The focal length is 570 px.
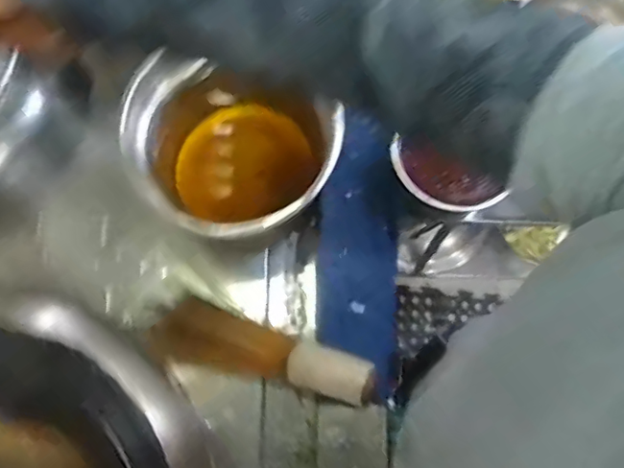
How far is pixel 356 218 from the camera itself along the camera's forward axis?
0.723 m

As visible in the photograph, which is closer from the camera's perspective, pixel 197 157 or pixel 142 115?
pixel 142 115

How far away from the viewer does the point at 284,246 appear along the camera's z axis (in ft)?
2.581

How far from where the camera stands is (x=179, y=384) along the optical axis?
733 mm

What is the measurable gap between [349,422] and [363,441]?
0.027 m

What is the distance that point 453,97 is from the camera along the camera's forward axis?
0.274 metres

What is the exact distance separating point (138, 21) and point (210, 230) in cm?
28.0

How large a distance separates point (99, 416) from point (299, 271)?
0.309 meters

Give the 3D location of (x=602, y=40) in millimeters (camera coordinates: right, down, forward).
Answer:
(112, -75, 219)

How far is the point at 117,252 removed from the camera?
782 mm

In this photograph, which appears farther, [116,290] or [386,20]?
[116,290]

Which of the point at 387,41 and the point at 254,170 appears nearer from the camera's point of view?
the point at 387,41

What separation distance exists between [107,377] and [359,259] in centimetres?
33.0

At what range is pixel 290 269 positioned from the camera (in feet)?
2.575

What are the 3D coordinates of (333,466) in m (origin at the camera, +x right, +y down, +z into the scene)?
(0.024, 0.263, 0.642)

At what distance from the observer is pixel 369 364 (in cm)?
65.2

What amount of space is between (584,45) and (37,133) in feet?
2.385

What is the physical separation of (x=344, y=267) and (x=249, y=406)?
0.721 ft

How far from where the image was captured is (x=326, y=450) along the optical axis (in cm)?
65.1

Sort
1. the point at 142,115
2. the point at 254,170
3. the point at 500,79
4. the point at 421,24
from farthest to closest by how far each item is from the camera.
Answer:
the point at 254,170, the point at 142,115, the point at 421,24, the point at 500,79

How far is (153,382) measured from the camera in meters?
0.696

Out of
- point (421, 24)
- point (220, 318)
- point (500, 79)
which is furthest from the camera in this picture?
point (220, 318)

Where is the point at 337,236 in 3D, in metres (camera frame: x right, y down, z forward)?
(0.032, 0.003, 0.724)
